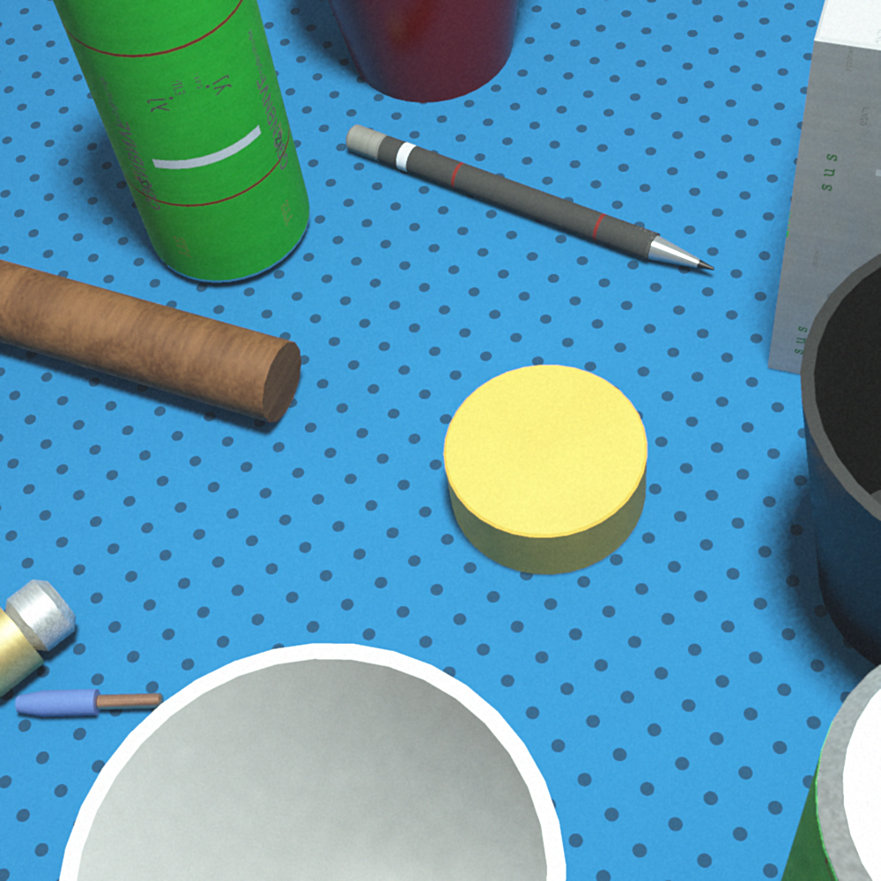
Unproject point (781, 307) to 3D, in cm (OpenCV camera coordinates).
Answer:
(9.5, -3.7, 42.1)

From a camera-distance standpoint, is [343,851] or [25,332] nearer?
[343,851]

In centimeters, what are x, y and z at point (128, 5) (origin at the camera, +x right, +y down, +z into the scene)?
(-8.0, -11.1, 38.5)

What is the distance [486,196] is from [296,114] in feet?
0.267

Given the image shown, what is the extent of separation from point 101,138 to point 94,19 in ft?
0.451

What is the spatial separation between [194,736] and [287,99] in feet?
0.958

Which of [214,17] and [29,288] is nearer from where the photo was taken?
[214,17]

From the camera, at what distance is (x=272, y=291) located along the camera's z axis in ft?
1.581

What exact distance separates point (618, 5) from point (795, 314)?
168 mm

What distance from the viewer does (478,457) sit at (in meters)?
0.414

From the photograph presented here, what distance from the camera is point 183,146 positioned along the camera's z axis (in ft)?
1.406

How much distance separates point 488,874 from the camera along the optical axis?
13.06 inches

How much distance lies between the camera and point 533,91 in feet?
1.697

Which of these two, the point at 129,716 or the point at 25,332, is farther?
the point at 25,332

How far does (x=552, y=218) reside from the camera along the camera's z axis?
1.568ft

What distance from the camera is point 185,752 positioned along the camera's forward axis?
0.296 m

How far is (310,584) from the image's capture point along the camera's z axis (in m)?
0.424
